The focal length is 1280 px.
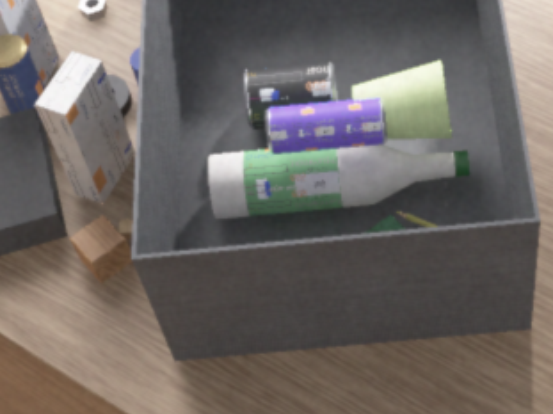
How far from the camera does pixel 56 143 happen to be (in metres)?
1.501

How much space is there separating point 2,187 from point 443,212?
20.73 inches

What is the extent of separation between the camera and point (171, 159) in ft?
5.027

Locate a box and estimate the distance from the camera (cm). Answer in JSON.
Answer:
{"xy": [86, 127], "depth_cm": 148.4}

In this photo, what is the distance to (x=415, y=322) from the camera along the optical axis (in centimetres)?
138.9

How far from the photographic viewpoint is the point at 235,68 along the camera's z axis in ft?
5.485

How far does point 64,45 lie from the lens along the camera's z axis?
1735 mm

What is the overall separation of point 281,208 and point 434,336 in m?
0.235

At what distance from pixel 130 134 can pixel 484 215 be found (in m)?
0.462

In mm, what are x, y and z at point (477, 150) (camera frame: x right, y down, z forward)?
(244, -69, 1552)

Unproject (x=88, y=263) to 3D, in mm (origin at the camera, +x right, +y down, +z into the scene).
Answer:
(-219, 66, 1505)

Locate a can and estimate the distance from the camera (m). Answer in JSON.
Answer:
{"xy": [13, 71], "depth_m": 1.560}

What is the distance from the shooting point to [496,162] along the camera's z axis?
1538 millimetres

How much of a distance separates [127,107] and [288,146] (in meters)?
0.302

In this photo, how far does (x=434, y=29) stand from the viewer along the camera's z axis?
65.64 inches

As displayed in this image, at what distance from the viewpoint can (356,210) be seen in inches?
60.03
